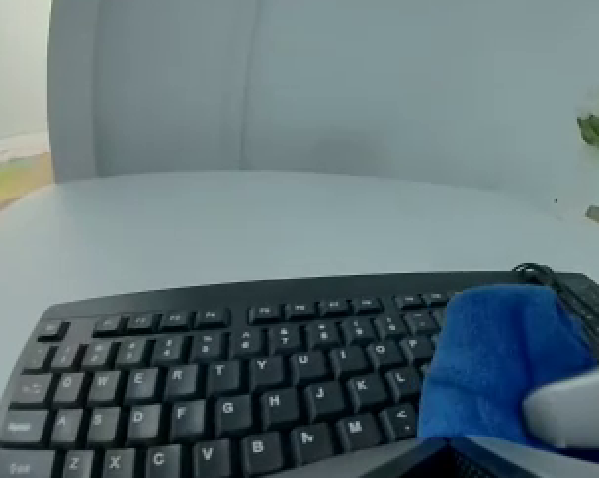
Measured point to point, the spot at pixel (429, 222) and the blue cloth at pixel (491, 352) are 12.1 in apart.
Relative to the camera, the blue cloth at pixel (491, 352) sits at a depth of 3.2 in.
The distance from the camera to the spot at pixel (374, 409) is 4.4 in.
The spot at pixel (275, 190) sits 17.7 in from the camera.
When the spot at pixel (329, 243) and the spot at pixel (382, 405) are compared by camera distance, the farther is the spot at pixel (329, 243).
Checking the spot at pixel (582, 261) against the spot at pixel (265, 186), the farther from the camera turns out to be the spot at pixel (265, 186).
The spot at pixel (429, 222) has a depth from the camera of 14.4 in.
